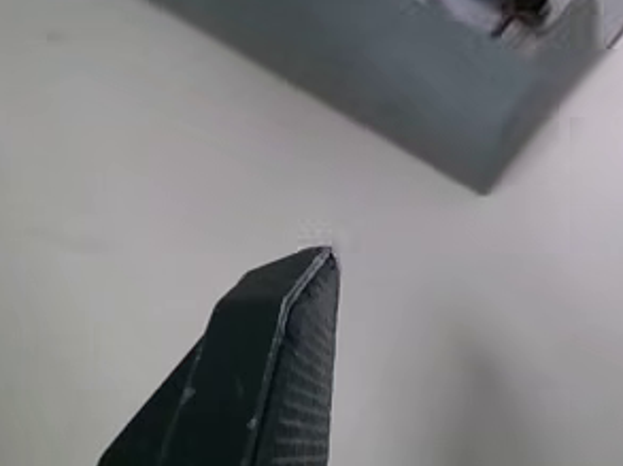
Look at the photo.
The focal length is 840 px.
Q1. Which object lies further away from the lens, the surface at (245, 445) or the surface at (279, 115)?
A1. surface at (279, 115)

Q2. depth of the surface at (398, 137)
In millimetres, please.
A2. 195

Q3. distance from the surface at (215, 81) to the surface at (245, 445)? In millimetres, please.
A3. 156

Q4. Distance of the surface at (485, 3) from the lens? In millimetres, please.
A4. 220

Q5. From the camera's point of view, is the surface at (613, 5) more than 100 mm away?
A5. Yes

